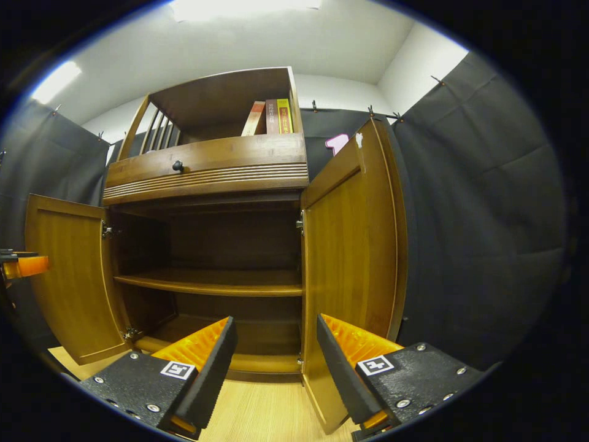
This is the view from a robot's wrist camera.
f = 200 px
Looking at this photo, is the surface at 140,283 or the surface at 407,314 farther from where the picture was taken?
the surface at 407,314
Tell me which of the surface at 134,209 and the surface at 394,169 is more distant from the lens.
the surface at 134,209
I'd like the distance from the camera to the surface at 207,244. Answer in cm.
approximately 72.9 centimetres
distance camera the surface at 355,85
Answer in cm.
approximately 172.6 centimetres
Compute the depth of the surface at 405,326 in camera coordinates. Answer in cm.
approximately 81.4 centimetres
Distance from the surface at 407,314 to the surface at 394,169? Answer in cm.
approximately 106.7 centimetres
